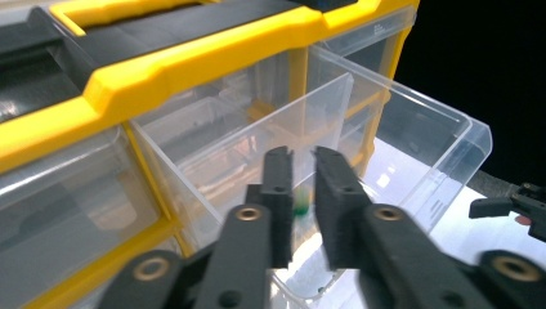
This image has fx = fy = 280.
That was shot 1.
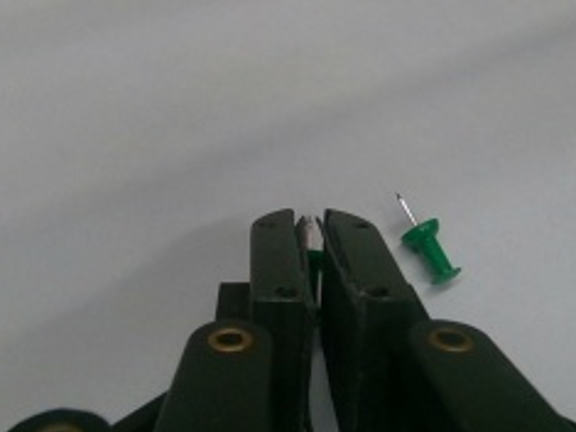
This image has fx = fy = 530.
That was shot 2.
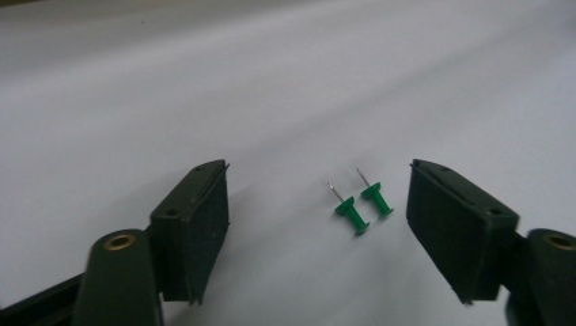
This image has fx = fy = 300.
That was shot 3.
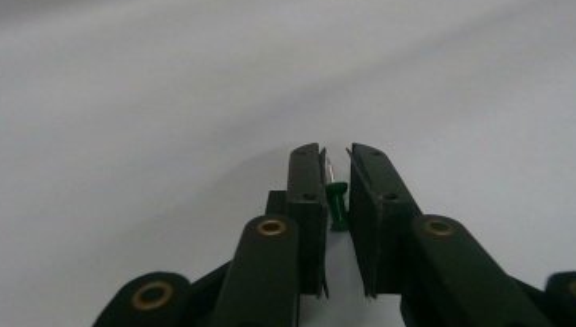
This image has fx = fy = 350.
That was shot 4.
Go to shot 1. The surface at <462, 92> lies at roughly 81 cm from the camera.
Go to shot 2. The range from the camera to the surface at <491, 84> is 16 cm.
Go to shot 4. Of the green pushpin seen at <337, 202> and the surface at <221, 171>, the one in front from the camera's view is the green pushpin seen at <337, 202>.
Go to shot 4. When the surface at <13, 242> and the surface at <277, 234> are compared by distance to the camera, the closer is the surface at <277, 234>.
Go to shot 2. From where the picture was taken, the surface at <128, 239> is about 11 cm away.
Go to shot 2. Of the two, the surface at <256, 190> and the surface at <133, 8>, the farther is the surface at <133, 8>.
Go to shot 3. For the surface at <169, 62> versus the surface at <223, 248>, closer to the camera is the surface at <223, 248>.
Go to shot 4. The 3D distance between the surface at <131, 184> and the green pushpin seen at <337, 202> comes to 6 cm.
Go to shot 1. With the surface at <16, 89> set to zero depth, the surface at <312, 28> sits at 5 cm.
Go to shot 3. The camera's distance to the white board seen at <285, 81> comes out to 15 cm.
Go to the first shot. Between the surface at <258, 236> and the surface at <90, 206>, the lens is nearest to the surface at <258, 236>.
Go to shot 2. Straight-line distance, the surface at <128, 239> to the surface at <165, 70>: 5 cm.
